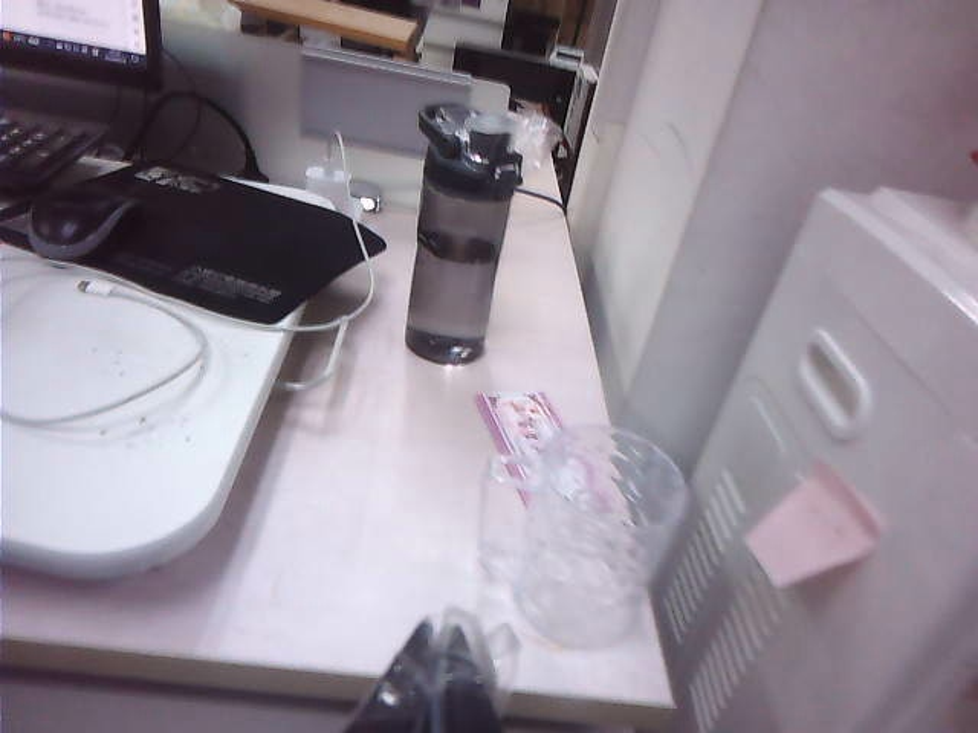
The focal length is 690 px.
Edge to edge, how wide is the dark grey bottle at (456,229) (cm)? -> Roughly 7 cm
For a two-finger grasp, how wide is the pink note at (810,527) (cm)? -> Roughly 7 cm
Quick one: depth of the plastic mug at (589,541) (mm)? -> Roughly 341 mm
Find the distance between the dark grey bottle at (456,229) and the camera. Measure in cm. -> Roughly 53 cm
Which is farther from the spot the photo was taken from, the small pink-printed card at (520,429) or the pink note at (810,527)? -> The small pink-printed card
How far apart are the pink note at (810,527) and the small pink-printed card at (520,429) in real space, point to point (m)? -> Roughly 0.21 m
